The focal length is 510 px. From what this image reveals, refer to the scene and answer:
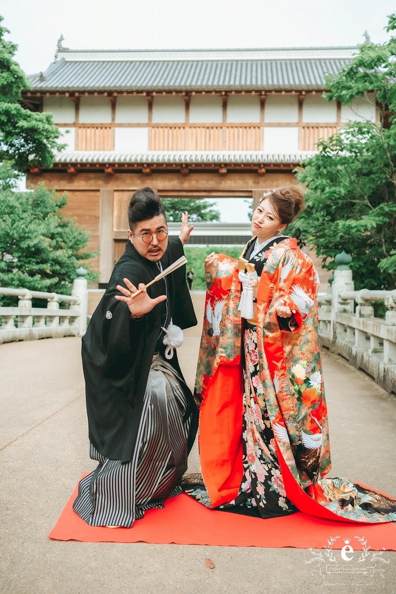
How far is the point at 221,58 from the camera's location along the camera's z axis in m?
19.5

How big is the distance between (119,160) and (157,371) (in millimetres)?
14150

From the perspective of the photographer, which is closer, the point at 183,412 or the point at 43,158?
the point at 183,412

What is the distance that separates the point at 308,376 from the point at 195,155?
14.2m

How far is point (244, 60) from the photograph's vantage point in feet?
62.5

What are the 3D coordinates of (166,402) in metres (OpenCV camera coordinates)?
(-0.16, 0.55, 2.67)

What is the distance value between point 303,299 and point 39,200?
10495 mm

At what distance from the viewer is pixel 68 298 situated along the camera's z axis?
11.9 m

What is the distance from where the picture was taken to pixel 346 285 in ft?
29.0

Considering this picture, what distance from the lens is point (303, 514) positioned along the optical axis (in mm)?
2674

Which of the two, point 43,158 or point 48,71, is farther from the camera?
point 48,71

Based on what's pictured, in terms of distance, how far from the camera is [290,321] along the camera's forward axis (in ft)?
8.68

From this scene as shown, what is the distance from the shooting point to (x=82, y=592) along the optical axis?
1950 mm

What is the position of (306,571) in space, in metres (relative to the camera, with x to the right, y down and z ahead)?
(0.45, 1.15, 2.14)

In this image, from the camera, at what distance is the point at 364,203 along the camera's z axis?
909 cm

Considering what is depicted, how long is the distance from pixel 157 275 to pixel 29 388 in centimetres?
356

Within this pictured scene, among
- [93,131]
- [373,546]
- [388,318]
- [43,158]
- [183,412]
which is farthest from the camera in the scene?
[93,131]

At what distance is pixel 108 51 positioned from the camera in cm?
1991

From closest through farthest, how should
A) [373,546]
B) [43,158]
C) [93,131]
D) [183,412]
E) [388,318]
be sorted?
[373,546]
[183,412]
[388,318]
[43,158]
[93,131]

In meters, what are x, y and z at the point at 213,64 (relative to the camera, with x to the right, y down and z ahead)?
(0.58, -8.59, 18.97)

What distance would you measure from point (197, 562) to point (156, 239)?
4.91ft

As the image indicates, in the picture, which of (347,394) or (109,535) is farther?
(347,394)

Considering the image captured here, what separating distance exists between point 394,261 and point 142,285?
5608mm
